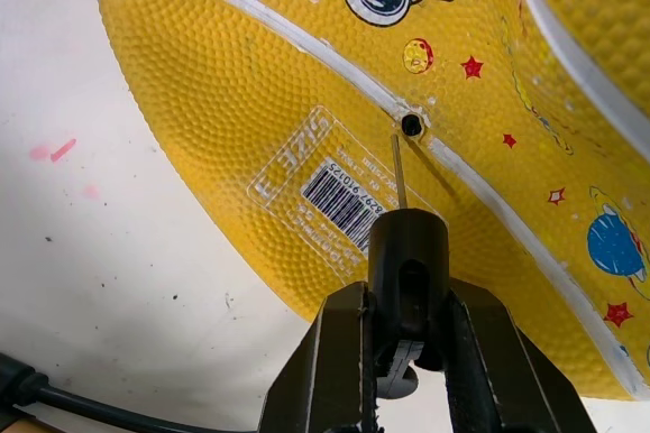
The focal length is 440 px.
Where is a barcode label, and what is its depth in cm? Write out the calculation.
Location: (342, 201)
Endpoints: (331, 221), (362, 188)
Span in pixels = √((362 − 331)² + (221 − 188)²) = 45 px
Actual span ≈ 1.2 cm
Distance = focal length × actual span ÷ span in pixels = 440 × 1.2 ÷ 45 = 11.7 cm
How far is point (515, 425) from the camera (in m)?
0.061
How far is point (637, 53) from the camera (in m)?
0.053
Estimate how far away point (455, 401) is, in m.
0.086
